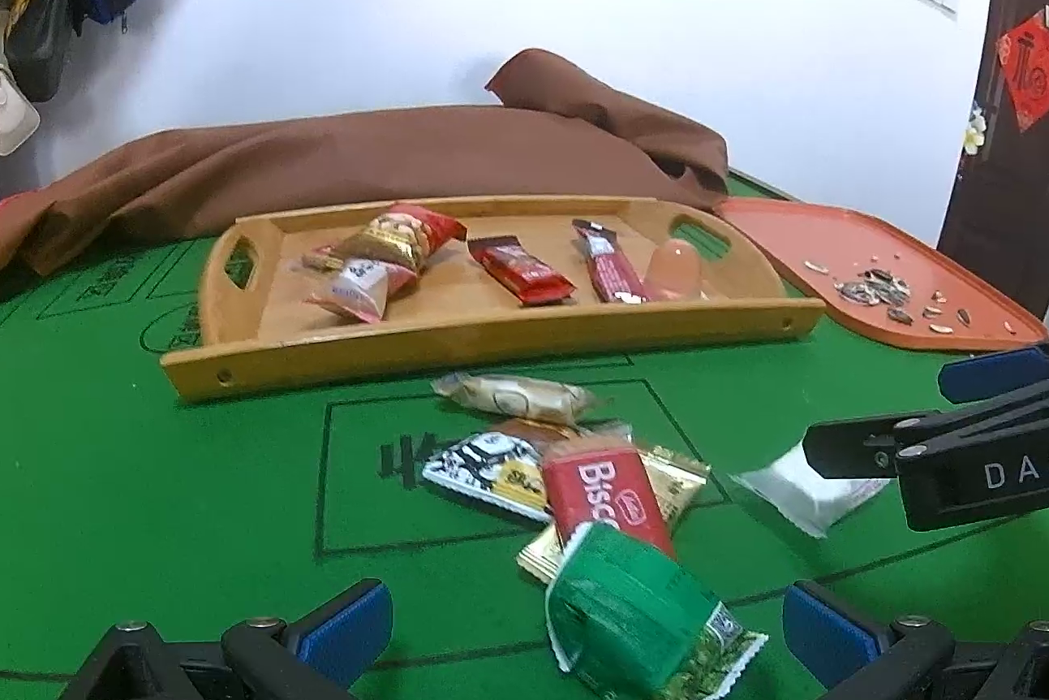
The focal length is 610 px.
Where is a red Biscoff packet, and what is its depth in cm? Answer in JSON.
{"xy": [604, 499], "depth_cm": 20.1}
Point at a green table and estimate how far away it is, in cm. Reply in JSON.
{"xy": [150, 494], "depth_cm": 19.7}
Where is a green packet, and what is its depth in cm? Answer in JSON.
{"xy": [645, 633], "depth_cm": 14.4}
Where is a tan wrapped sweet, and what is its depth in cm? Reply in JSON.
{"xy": [515, 397], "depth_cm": 24.9}
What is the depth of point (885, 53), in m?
1.027
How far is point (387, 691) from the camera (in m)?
0.152
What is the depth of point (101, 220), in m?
0.377
